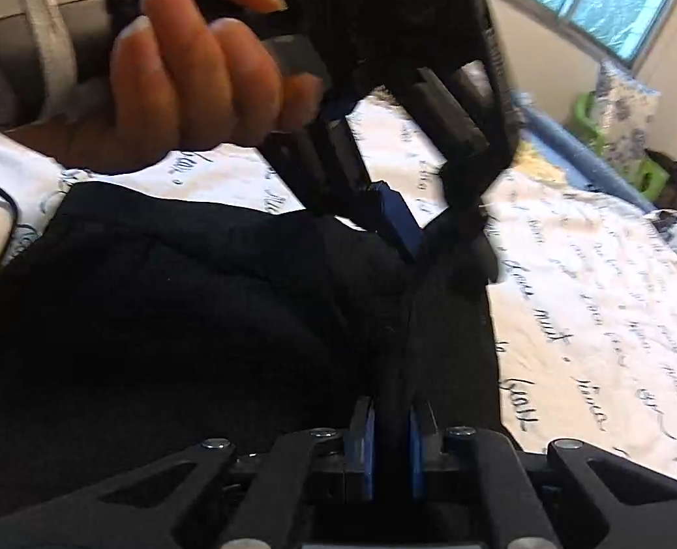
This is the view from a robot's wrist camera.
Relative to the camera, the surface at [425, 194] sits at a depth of 15.5 inches.
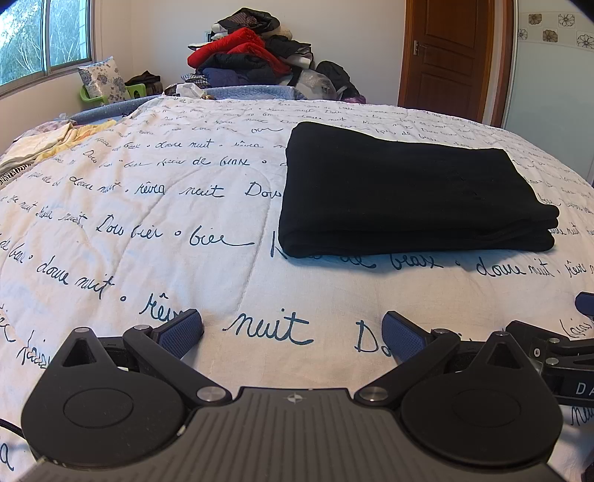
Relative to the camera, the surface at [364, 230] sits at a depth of 6.4 inches.
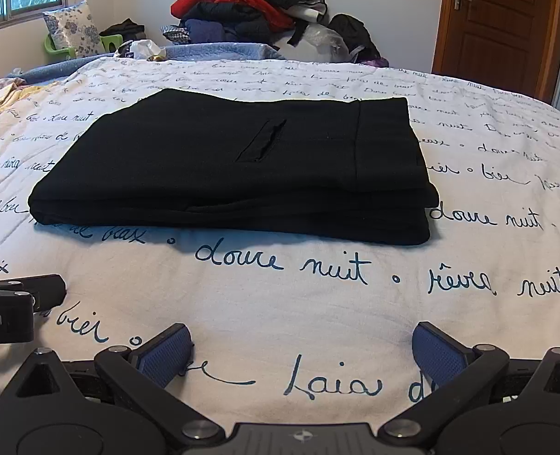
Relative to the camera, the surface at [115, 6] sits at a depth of 88.2 inches.
